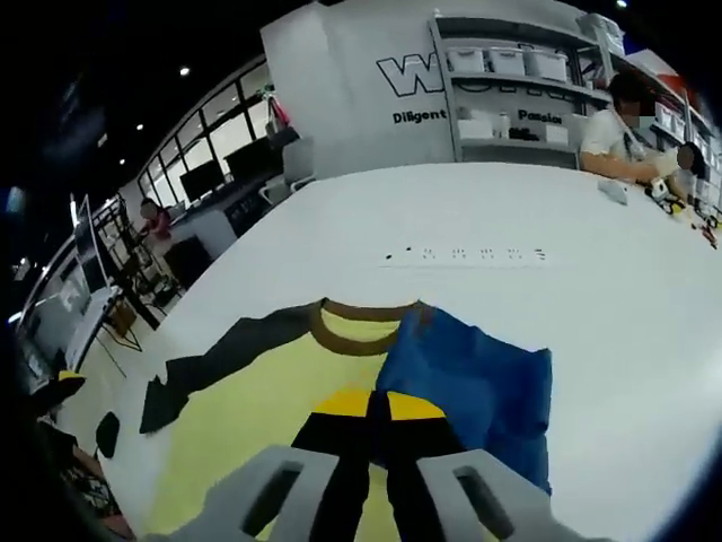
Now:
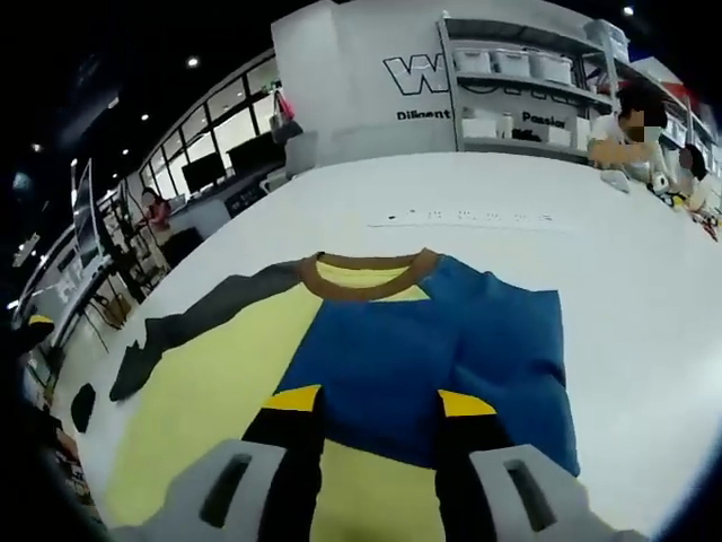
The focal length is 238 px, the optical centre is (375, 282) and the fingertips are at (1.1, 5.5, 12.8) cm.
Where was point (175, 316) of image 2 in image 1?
[195, 358]
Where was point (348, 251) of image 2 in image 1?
[348, 298]
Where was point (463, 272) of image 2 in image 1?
[452, 326]
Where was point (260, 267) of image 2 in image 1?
[268, 310]
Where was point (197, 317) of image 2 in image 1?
[216, 362]
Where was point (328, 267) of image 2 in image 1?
[332, 316]
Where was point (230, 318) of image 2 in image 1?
[248, 364]
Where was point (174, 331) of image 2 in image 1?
[196, 373]
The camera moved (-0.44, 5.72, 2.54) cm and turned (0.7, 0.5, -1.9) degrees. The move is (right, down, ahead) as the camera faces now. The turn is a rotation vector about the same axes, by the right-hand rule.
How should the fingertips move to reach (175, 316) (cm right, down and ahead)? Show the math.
Same point in image 1: (195, 358)
Lens distortion: too large to triangulate
Depth by eye ≈ 20.8 cm
Right of the camera ≈ -24.0 cm
Down from the camera ≈ 4.1 cm
From the fingertips = (right, down, depth) - fingertips = (-24.0, 4.1, 20.8) - (1.1, 5.5, 12.8) = (-25.1, -1.4, 8.0) cm
Is that point where the fingertips would close? no
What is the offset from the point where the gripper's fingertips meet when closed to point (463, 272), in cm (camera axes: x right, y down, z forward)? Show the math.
Same point in image 1: (452, 326)
Lens distortion: small
Corrected for the turn = (452, 326) rotated by (-0.7, -0.5, 1.9) degrees = (448, 331)
Disparity in y = 331 - 272 = 59 px
Pixels from centre = 331 - 282 = 49 px
Depth = (focal length × move down - pixels from centre × move ahead) / disparity = (238 × 5.72 - 49 × 2.54) / 59 = (1361.36 - 124.46) / 59 = 1236.9 / 59 = 21.0 cm
Right of the camera ≈ 8.1 cm
Down from the camera ≈ -0.9 cm
From the fingertips = (right, down, depth) - fingertips = (8.1, -0.9, 21.0) - (1.1, 5.5, 12.8) = (7.0, -6.4, 8.2) cm
Is that point where the fingertips would close? no
